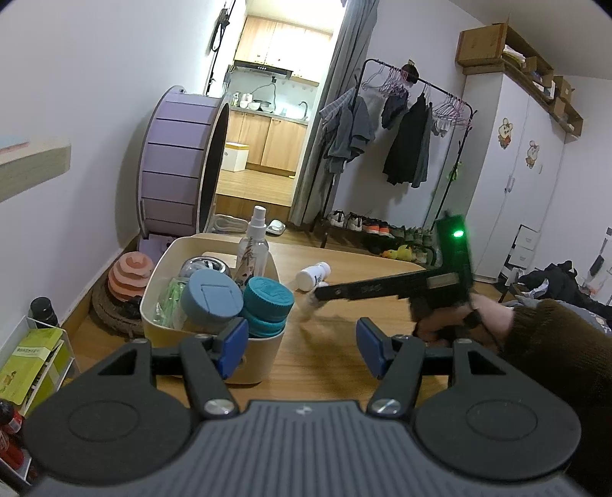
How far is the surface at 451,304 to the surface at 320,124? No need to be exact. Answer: ~198 cm.
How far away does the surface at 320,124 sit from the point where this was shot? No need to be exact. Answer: ~196 cm.
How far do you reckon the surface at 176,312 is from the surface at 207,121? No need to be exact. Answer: ~104 cm.
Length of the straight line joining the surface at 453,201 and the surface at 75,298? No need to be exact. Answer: ~256 cm.
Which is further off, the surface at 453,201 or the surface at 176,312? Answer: The surface at 453,201.
